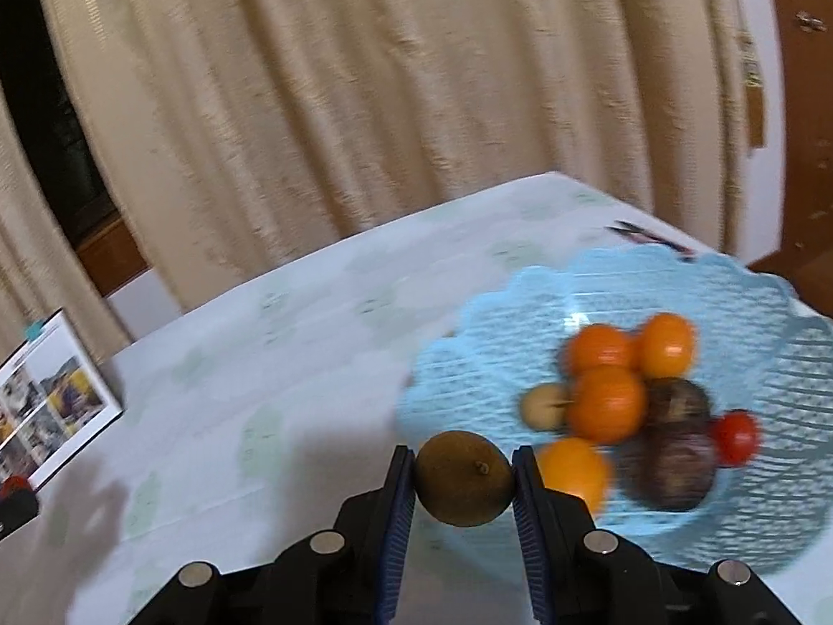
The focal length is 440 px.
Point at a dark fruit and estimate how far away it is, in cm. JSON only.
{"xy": [462, 474], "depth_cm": 11.2}
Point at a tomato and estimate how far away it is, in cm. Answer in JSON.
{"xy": [737, 431], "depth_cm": 17.4}
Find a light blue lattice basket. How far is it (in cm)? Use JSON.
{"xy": [769, 360], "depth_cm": 19.6}
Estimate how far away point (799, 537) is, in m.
0.109
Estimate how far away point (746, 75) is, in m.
0.794
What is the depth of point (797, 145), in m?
1.020
